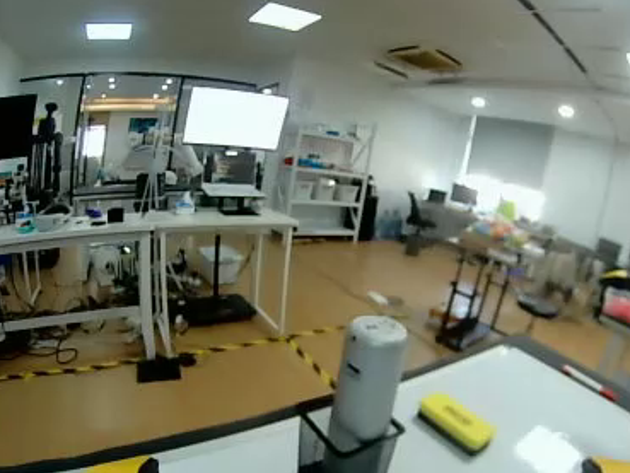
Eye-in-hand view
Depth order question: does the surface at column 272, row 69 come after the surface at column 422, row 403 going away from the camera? Yes
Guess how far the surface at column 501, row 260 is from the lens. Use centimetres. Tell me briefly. It's 194 cm away.
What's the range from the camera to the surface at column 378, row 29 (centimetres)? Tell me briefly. 331 cm or so.
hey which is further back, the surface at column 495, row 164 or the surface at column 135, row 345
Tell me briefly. The surface at column 495, row 164 is further away.
